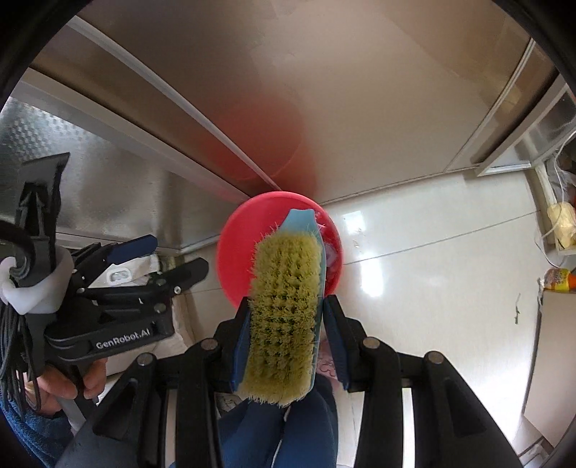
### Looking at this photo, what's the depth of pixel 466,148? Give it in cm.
about 29.7 centimetres

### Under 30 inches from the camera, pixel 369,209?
yes

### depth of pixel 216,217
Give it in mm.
about 428 millimetres

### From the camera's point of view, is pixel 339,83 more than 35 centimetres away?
no

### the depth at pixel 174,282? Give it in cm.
about 12.3 centimetres

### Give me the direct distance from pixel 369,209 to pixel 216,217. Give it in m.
about 0.357 metres

